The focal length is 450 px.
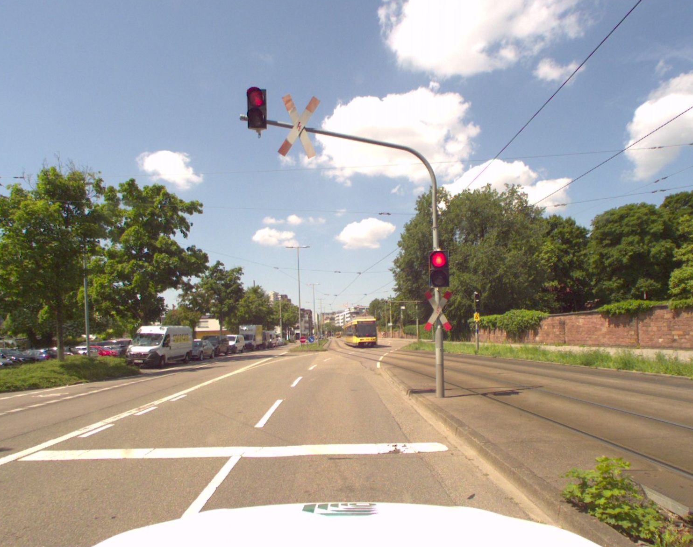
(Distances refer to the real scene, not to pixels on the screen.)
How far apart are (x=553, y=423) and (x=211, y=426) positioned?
210 inches

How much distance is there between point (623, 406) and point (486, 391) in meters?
2.85

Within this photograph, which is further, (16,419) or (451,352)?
(451,352)

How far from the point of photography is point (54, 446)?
20.0 ft

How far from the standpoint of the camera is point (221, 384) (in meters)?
14.1

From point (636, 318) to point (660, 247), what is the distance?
6083 centimetres

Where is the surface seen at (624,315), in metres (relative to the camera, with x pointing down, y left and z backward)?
(2.15, -13.80, -22.97)

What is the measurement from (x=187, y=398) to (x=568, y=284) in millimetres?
73664

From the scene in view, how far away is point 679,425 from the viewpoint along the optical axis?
6.12 m

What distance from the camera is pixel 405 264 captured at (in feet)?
179

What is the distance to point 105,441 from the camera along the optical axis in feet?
20.8

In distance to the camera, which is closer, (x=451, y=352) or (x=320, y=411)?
(x=320, y=411)

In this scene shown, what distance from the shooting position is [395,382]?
1281cm

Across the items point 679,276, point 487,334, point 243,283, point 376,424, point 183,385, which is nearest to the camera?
point 376,424

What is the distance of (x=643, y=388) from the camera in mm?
9763

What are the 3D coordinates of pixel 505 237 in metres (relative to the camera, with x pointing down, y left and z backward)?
(-3.75, -17.74, -52.17)

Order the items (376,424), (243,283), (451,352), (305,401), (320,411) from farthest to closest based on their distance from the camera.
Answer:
(243,283), (451,352), (305,401), (320,411), (376,424)

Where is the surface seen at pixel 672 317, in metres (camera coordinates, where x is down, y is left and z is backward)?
(1.92, -13.90, -19.75)

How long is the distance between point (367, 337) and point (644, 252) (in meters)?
52.0

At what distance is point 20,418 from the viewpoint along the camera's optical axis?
867 cm

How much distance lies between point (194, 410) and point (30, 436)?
2929 millimetres

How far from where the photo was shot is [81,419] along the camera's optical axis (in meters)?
8.36

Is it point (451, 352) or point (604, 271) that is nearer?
point (451, 352)
